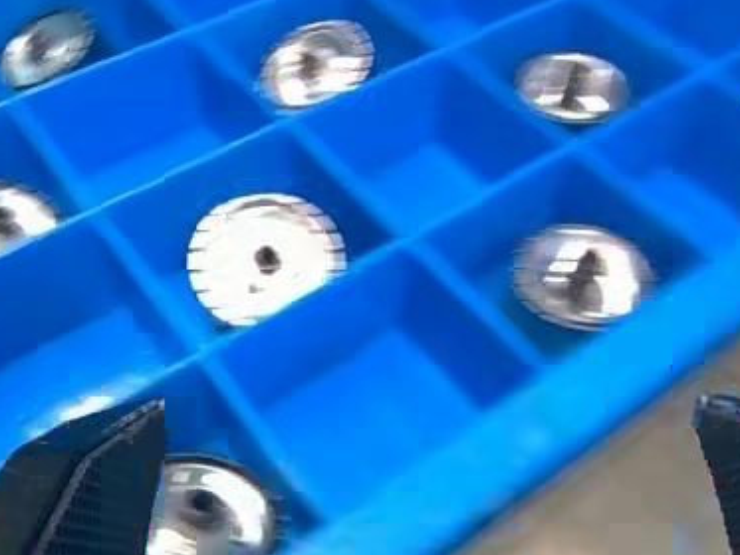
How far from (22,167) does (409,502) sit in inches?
6.10

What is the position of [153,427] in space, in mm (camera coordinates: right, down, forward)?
(-27, 19, 96)

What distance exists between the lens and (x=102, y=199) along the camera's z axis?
24.3 centimetres

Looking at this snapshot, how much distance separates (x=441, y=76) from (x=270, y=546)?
15.4 centimetres

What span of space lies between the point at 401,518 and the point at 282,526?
42 mm

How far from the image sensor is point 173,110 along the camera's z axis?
0.250m

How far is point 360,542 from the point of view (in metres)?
0.129

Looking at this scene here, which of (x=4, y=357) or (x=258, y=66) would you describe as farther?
(x=258, y=66)

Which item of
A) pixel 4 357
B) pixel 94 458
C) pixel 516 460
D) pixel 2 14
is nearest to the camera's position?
pixel 94 458

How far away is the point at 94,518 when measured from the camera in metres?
0.075

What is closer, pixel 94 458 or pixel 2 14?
pixel 94 458

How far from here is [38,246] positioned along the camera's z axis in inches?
7.39

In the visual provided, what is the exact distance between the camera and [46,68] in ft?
0.802

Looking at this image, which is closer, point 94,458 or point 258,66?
point 94,458

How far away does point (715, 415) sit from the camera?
0.337ft

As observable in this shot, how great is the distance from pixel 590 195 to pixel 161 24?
14.7cm

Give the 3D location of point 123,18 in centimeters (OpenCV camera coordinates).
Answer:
(-8.4, -8.8, 26.9)

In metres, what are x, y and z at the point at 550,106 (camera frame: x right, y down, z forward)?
(0.056, -0.053, 0.250)

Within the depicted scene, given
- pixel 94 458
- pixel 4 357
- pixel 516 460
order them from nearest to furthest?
pixel 94 458 < pixel 516 460 < pixel 4 357

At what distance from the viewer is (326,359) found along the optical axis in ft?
0.675

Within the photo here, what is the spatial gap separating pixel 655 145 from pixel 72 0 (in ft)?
0.625

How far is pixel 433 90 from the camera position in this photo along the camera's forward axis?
25.0 centimetres

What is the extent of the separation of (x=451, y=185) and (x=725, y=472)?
0.168m
